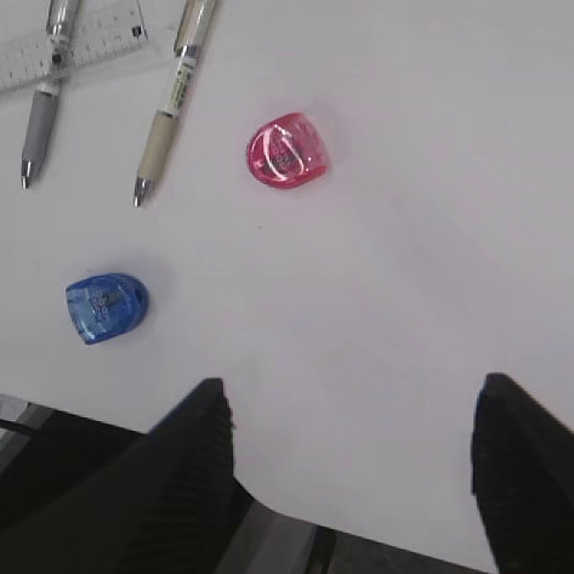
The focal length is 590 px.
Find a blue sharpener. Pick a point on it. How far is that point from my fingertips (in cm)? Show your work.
Where the fingertips would meet: at (348, 393), depth ~ 12.1 cm
Blue sharpener: at (107, 303), depth ~ 33.1 cm
Forward = object depth - fingertip depth = 33.1 - 12.1 = 21.0 cm
Right of the fingertips ~ -13.5 cm
Down from the fingertips ~ -0.6 cm
Distance = sqrt(forward**2 + right**2 + down**2) = sqrt(21.0**2 + (-13.5)**2 + (-0.6)**2) = 25.0 cm
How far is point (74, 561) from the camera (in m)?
0.063
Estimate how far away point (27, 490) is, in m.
0.628
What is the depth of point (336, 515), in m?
0.348
